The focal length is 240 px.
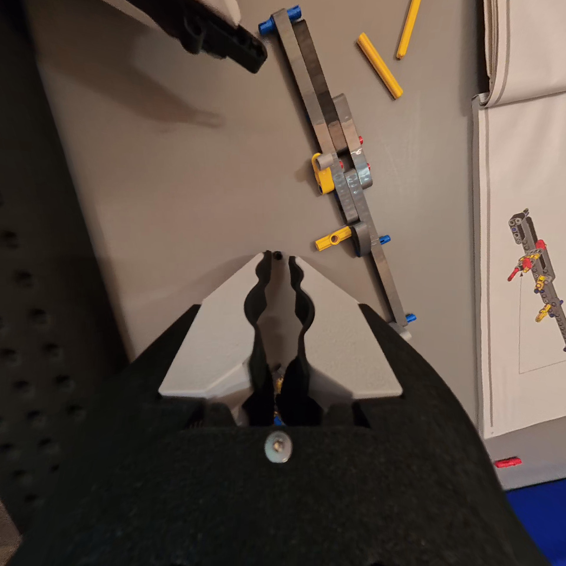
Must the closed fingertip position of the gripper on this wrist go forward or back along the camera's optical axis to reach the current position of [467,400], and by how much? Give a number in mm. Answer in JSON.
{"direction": "forward", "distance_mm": 54}

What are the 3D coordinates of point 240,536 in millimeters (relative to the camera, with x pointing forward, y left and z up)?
(39, 7, -41)

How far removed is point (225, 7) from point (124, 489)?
0.451ft

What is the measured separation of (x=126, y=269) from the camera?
15.3 centimetres

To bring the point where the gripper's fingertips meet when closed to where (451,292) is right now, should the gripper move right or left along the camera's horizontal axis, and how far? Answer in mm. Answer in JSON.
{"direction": "right", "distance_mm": 129}

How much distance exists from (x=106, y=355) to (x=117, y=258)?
0.206 feet

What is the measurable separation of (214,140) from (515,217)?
20.8cm

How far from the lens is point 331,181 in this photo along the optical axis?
146 millimetres

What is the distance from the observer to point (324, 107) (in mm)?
138

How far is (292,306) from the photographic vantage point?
6.74 inches

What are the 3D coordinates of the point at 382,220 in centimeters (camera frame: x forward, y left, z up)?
(16.3, -6.8, 4.3)

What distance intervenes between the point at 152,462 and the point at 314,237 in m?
0.140

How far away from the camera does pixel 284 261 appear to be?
16.3 centimetres

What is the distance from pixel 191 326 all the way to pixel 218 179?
101 millimetres

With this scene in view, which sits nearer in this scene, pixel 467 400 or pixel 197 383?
pixel 197 383

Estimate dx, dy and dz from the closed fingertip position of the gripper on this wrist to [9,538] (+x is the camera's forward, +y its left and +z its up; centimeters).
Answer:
(7.1, 25.6, -25.5)

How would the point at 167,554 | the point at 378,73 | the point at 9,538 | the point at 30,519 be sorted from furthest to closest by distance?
1. the point at 9,538
2. the point at 30,519
3. the point at 378,73
4. the point at 167,554

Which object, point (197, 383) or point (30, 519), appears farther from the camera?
point (30, 519)

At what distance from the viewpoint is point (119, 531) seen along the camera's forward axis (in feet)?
0.129

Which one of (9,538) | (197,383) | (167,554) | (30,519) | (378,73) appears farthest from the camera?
(9,538)

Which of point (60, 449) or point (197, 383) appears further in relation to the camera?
point (60, 449)

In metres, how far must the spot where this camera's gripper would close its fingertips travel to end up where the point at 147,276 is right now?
0.089

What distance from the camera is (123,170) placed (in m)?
0.140

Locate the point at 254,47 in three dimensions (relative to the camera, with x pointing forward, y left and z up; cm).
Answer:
(9.4, 1.1, 9.4)

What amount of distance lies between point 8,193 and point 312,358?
16.9 centimetres

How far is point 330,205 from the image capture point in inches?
6.20

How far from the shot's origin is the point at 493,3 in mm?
129
